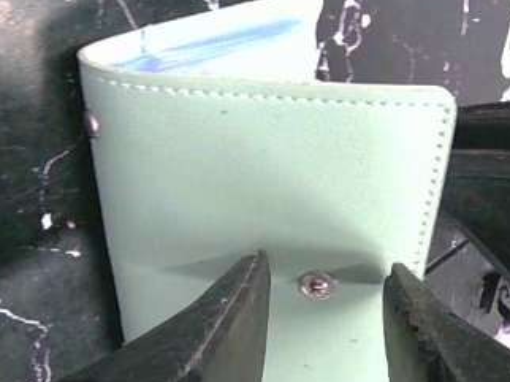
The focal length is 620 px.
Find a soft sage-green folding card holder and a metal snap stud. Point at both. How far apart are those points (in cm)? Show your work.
Soft sage-green folding card holder: pixel (319, 175), depth ≈ 13.8 cm
Metal snap stud: pixel (319, 286), depth ≈ 15.5 cm
Difference in the image plane ≈ 2.7 cm
Depth difference = 15.5 - 13.8 = 1.7 cm
Total distance = sqrt(difference in the image plane^2 + depth difference^2) = sqrt(2.7^2 + 1.7^2) = 3.2 cm
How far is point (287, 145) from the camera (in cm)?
13.4
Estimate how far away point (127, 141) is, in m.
0.14
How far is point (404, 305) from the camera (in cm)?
11.1
